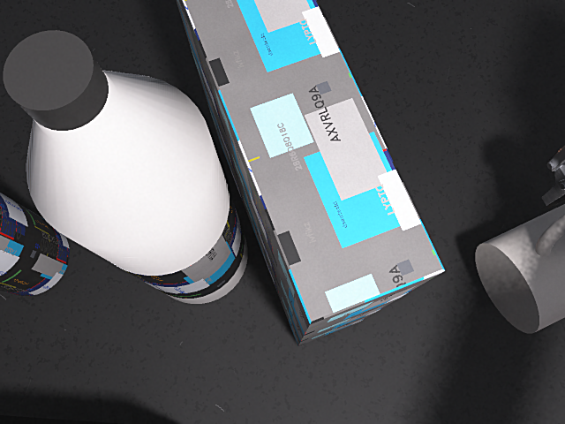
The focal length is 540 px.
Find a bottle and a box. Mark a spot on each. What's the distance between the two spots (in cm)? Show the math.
Bottle: at (126, 169), depth ≈ 21.5 cm
Box: at (307, 162), depth ≈ 22.3 cm
Difference in the image plane ≈ 7.2 cm
Depth difference = 22.3 − 21.5 = 0.8 cm
Distance = √(difference in the image plane² + depth difference²) = √(7.2² + 0.8²) = 7.2 cm
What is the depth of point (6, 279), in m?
0.401
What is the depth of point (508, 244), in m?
0.385
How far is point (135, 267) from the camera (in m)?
0.290
